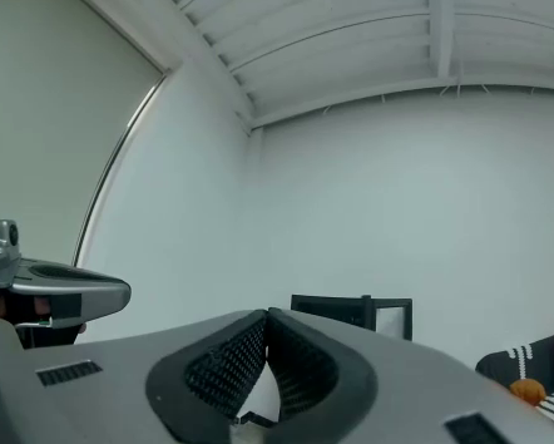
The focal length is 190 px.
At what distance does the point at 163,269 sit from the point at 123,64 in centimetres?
167.0

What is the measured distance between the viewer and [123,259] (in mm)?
912

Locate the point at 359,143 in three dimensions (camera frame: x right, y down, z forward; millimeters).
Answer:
(823, -768, 1724)

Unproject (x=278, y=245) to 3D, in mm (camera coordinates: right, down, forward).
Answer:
(17, 203, 1651)

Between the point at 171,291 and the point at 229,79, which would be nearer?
the point at 171,291

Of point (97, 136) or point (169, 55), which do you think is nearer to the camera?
point (97, 136)

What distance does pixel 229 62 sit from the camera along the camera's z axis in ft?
5.343

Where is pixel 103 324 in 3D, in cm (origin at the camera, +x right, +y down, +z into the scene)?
(-93.9, 58.0, 74.0)

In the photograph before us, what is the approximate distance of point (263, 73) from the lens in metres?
1.768

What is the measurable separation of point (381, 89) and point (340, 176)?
3.623ft

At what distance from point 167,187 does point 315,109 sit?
1954 mm

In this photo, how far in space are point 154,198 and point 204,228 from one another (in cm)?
49.8

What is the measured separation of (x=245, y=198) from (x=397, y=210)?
1.457 meters

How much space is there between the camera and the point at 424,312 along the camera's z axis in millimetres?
1043

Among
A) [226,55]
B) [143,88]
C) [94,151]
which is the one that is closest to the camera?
[94,151]

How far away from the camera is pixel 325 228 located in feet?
5.087

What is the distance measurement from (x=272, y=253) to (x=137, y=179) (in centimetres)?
119.1

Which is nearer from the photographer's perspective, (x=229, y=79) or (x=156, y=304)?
(x=156, y=304)

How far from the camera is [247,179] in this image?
207.5 cm

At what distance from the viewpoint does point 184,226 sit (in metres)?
1.343

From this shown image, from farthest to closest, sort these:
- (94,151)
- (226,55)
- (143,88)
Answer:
(226,55)
(143,88)
(94,151)

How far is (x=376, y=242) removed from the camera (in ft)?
4.449

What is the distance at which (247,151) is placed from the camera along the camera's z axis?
7.252ft
